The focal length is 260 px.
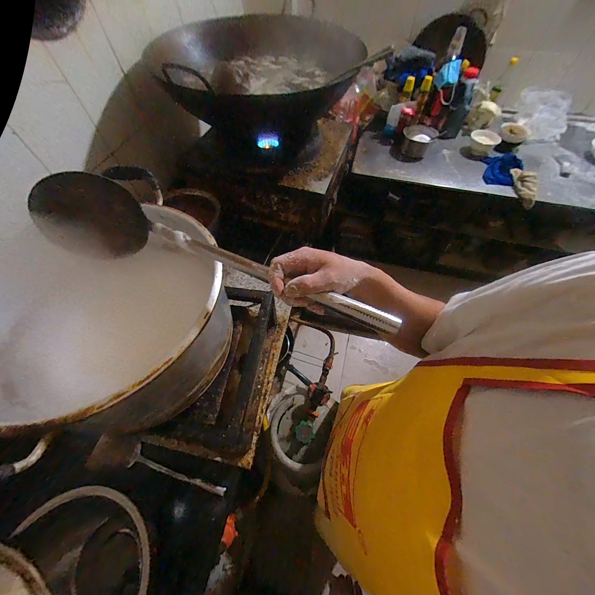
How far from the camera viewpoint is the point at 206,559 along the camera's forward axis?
603 millimetres

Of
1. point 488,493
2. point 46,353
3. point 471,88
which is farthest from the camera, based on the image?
point 471,88

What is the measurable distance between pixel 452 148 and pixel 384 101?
1.335ft

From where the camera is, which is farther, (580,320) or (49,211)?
(49,211)

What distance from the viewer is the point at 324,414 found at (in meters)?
0.82

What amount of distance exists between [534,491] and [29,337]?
0.70m

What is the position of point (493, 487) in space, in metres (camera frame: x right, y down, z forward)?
(0.147, 0.143, 0.192)

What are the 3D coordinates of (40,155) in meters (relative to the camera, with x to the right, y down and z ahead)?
(-0.637, -0.352, 0.633)

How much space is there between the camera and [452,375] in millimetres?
270

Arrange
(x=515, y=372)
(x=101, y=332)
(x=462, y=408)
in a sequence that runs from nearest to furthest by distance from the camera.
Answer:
1. (x=515, y=372)
2. (x=462, y=408)
3. (x=101, y=332)

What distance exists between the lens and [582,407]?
16.7 cm

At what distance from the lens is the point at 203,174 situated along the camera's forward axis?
894 mm

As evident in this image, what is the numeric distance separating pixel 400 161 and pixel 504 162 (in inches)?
17.72

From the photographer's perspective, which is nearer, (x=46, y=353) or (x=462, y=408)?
(x=462, y=408)

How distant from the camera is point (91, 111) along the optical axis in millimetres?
723

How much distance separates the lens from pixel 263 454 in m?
0.76

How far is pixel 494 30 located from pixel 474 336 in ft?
5.74

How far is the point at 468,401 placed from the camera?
0.24 meters

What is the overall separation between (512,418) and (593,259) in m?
0.15

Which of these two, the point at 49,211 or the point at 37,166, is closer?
the point at 49,211

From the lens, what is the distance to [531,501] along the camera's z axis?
169 millimetres

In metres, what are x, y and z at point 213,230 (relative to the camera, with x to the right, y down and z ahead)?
(-0.349, -0.276, 1.061)

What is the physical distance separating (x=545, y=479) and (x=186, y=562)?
76.1 cm
